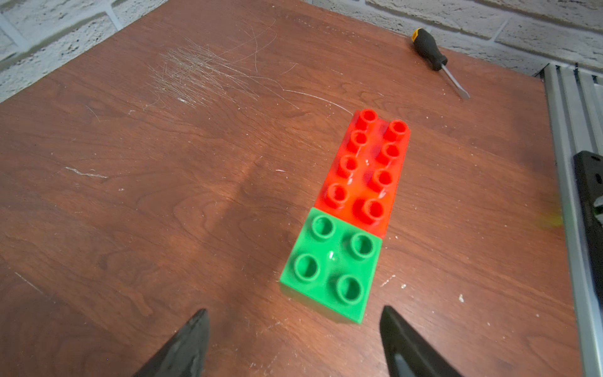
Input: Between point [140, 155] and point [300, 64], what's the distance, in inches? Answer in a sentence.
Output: I get 10.6 inches.
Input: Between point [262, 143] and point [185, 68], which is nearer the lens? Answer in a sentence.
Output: Point [262, 143] is in front.
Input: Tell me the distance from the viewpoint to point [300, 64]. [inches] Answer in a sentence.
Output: Point [300, 64] sits about 13.8 inches away.
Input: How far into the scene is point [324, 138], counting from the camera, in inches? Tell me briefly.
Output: Somewhere near 11.1 inches.
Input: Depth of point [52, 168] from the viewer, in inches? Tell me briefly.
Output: Estimated at 9.6 inches.
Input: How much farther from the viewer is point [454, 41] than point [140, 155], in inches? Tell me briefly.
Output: 6.5 inches more distance.
